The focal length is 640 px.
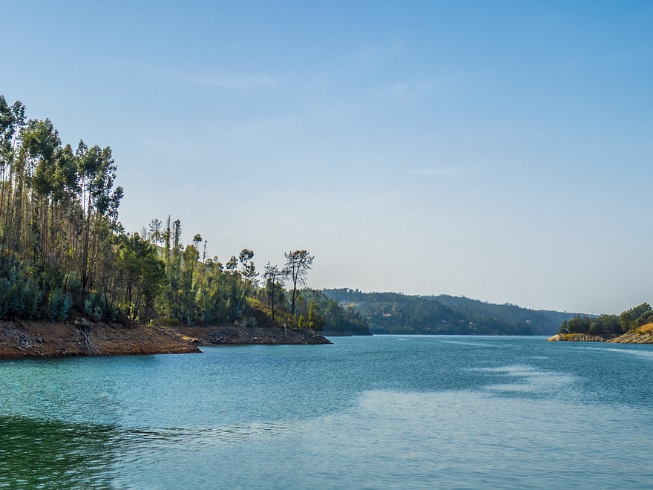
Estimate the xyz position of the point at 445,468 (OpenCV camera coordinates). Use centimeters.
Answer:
(400, 749, 2088)

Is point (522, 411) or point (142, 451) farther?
point (522, 411)

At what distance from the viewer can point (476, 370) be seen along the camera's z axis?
74309 mm

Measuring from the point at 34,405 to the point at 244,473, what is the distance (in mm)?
19487

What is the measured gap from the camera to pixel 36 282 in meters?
78.7

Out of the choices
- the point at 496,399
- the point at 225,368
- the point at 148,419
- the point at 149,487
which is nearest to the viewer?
the point at 149,487

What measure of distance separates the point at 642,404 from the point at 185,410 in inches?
1150

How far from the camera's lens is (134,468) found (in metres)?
20.7

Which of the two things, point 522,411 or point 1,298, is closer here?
point 522,411

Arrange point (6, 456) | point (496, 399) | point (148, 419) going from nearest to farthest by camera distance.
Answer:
point (6, 456), point (148, 419), point (496, 399)

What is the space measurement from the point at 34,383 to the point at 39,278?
40709 millimetres

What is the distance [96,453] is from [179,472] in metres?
4.24

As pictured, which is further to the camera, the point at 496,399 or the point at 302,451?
the point at 496,399

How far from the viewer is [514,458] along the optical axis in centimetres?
2247

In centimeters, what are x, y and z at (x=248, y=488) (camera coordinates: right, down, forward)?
(-220, 698, 1825)

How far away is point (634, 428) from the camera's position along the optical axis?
97.7 ft

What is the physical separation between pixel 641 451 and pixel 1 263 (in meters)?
74.0

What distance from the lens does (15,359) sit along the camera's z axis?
66327mm

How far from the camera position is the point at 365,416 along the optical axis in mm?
33474

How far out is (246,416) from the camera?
33.1 m

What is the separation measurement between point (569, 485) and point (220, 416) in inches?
770

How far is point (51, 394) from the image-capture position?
39.9 metres

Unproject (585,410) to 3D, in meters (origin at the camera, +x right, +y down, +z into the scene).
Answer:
(15.63, 9.95, 36.95)
